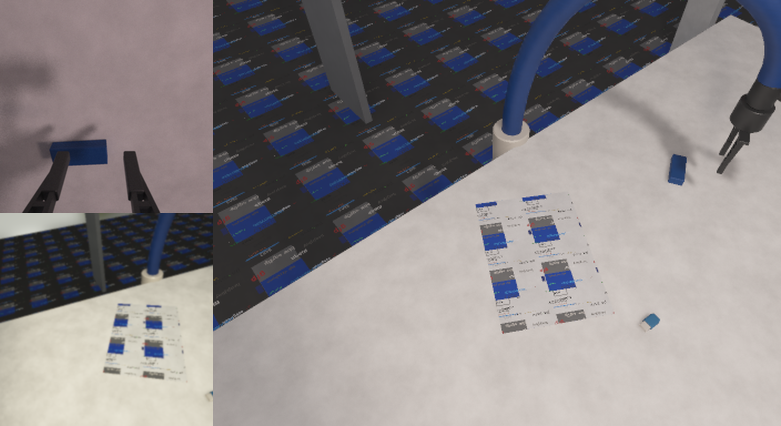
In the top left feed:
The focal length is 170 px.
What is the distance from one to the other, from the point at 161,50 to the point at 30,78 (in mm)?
160

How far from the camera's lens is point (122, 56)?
0.196 m

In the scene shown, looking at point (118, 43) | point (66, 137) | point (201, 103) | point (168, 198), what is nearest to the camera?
point (118, 43)

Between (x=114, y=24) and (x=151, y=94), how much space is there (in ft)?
0.312

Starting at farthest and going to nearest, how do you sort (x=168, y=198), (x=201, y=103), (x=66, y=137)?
(x=168, y=198) → (x=66, y=137) → (x=201, y=103)

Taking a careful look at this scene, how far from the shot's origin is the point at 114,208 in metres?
0.316

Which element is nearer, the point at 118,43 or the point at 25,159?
the point at 118,43

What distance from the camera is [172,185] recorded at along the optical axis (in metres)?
0.289

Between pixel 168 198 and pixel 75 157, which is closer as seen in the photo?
pixel 75 157

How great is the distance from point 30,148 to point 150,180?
201 mm

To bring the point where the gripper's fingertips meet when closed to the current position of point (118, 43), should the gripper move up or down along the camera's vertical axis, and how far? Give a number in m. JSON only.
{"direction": "up", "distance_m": 0.114}

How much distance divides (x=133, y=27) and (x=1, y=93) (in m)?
0.182

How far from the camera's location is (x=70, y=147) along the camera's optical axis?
0.769ft

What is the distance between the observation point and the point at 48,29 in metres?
0.184

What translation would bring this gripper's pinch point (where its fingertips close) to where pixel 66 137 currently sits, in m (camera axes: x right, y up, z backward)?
(-0.050, -0.003, -0.100)

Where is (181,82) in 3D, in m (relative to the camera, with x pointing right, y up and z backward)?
(0.093, 0.029, -0.210)

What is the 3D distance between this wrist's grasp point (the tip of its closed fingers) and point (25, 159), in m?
0.173

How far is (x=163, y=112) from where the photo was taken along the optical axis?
0.748ft

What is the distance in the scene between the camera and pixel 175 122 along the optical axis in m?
0.234

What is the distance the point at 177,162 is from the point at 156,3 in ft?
0.738

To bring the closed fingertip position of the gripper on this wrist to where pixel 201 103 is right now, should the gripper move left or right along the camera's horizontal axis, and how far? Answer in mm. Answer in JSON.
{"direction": "right", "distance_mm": 134}

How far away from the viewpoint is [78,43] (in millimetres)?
190

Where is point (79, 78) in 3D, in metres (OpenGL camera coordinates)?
(-0.034, 0.034, -0.208)

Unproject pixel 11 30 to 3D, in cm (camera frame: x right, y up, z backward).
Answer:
(-10.5, 8.3, -18.5)

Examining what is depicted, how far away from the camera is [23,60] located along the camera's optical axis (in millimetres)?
199

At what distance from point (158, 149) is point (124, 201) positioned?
0.128 m
